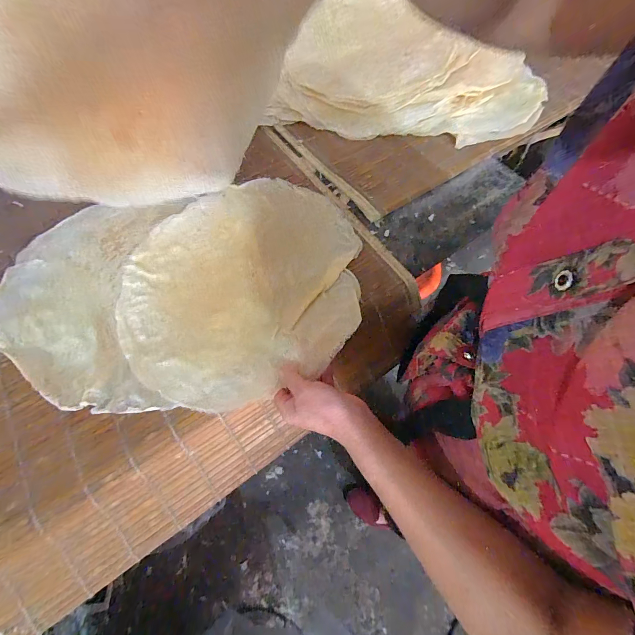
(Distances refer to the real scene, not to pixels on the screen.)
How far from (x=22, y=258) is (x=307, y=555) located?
1019 millimetres

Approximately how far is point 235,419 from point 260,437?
0.136 ft

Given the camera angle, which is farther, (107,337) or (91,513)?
(107,337)

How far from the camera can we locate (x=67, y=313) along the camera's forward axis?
437 mm

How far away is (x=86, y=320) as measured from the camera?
432 mm

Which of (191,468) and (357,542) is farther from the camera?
(357,542)

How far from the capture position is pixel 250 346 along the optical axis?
16.21 inches

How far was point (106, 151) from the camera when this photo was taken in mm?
377

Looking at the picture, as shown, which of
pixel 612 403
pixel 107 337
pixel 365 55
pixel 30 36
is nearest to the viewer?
pixel 612 403

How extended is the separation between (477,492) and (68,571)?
1.365 feet

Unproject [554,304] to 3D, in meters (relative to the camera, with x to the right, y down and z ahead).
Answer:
(0.133, -0.007, 0.181)

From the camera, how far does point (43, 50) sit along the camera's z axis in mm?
271

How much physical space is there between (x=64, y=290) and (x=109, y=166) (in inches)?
7.29

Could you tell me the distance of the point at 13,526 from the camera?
326 millimetres

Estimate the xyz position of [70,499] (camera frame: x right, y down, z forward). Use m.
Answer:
(-0.260, 0.191, 0.341)

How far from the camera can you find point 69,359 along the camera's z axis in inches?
15.87

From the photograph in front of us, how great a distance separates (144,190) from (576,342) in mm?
507

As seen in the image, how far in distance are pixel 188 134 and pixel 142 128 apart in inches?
2.11

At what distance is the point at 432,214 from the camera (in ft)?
1.73

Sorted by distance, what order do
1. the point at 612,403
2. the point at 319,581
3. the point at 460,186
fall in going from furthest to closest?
the point at 319,581 > the point at 460,186 > the point at 612,403

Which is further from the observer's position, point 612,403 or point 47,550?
point 47,550

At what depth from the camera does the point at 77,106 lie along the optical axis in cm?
32.4

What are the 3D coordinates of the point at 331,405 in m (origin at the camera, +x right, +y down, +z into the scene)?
(0.014, 0.085, 0.314)
